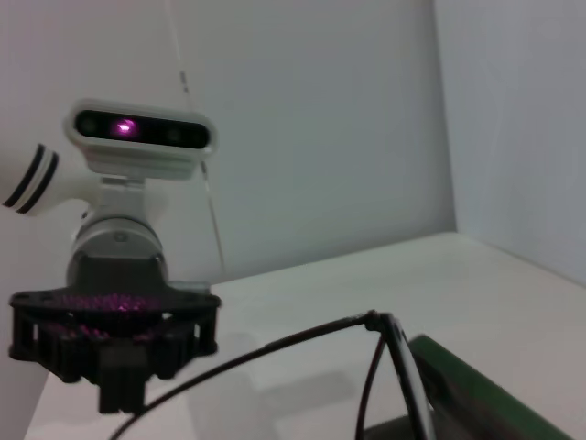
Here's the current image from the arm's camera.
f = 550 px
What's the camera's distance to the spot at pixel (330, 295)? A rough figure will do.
0.70 metres

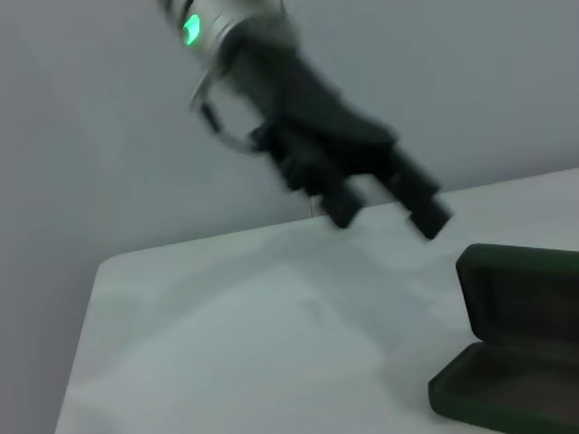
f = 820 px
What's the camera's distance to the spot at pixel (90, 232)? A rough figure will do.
0.75 metres

